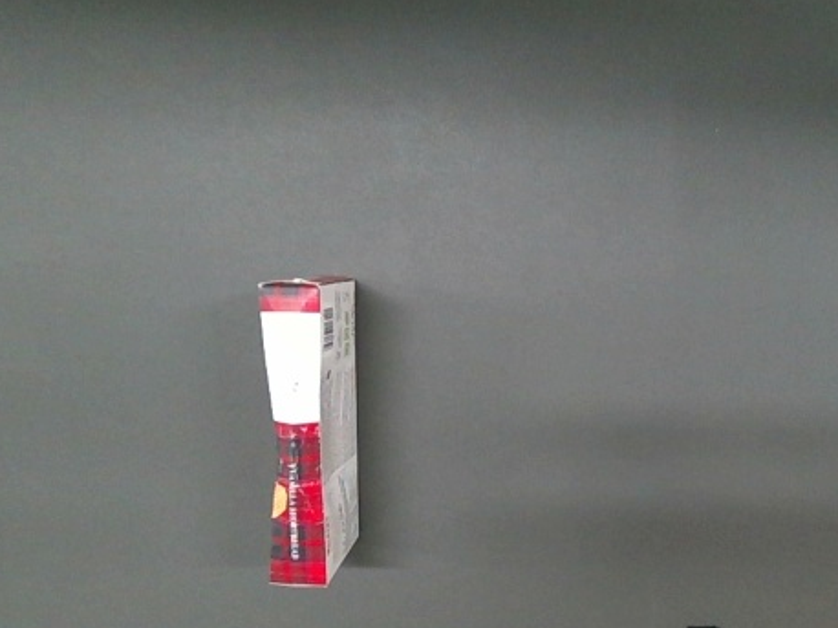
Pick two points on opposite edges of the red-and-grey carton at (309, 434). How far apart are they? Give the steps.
Physical size ~ 19.8 cm
Endpoints: (307, 281), (312, 587)
Apparent size = sqrt((312 - 307)**2 + (587 - 281)**2) = 306 px
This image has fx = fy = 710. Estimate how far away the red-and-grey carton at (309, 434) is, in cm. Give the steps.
Depth = focal length * physical size / apparent size = 710 * 19.8 / 306 = 45.9 cm
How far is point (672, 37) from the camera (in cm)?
49.3
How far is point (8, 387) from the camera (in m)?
0.53
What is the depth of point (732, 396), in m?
0.54
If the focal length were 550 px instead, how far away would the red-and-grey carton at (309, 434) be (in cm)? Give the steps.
Depth = focal length * physical size / apparent size = 550 * 19.8 / 306 = 35.6 cm
